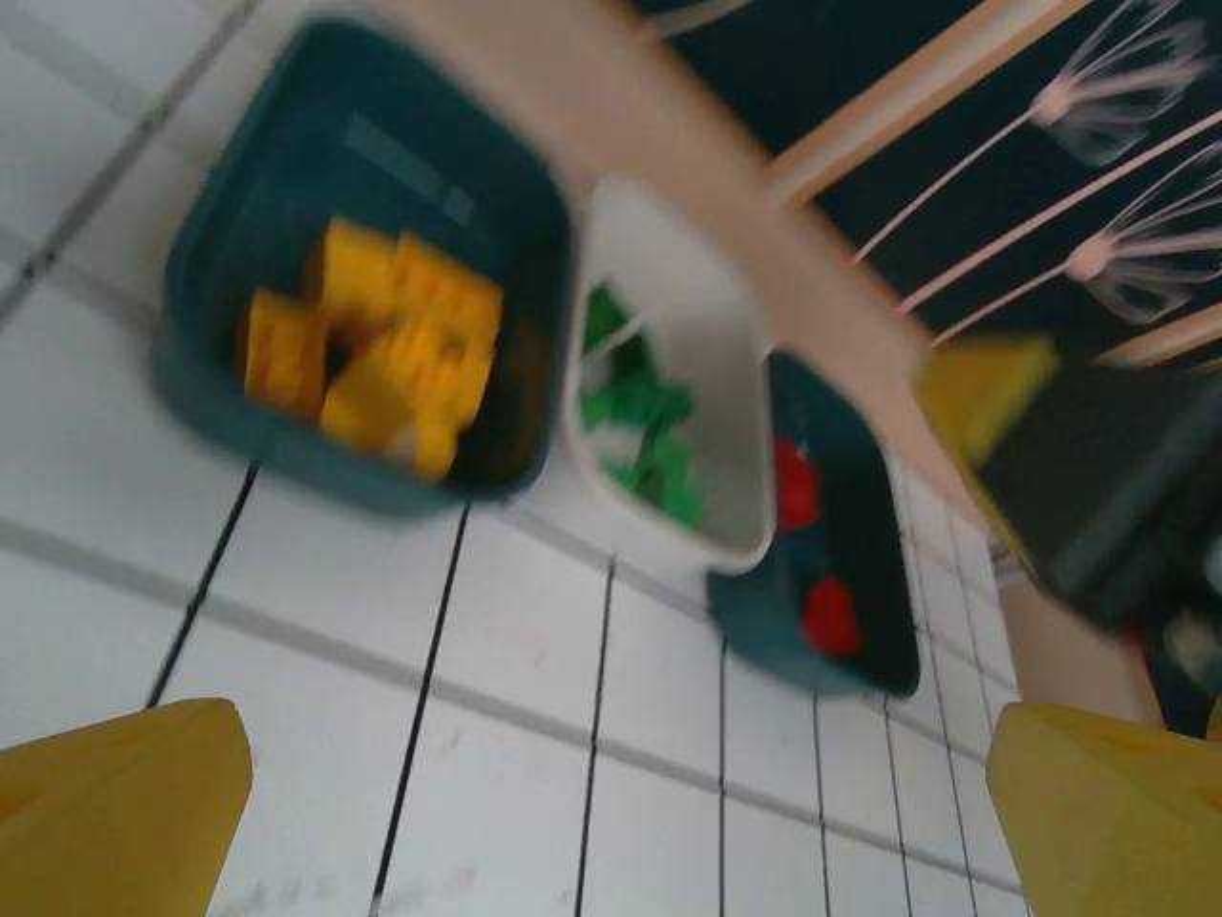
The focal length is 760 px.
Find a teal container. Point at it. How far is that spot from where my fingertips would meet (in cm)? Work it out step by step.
Where the fingertips would meet: at (618, 738), depth ≈ 9.4 cm
Teal container: at (354, 132), depth ≈ 41.2 cm
Forward = object depth - fingertip depth = 41.2 - 9.4 = 31.8 cm
Right of the fingertips ≈ -14.0 cm
Down from the fingertips ≈ -21.5 cm
Total distance = √(forward² + right² + down²) = √(31.8² + (-14.0)² + (-21.5)²) = 40.9 cm
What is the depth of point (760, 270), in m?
0.625
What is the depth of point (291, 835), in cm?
26.8
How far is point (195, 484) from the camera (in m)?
0.291
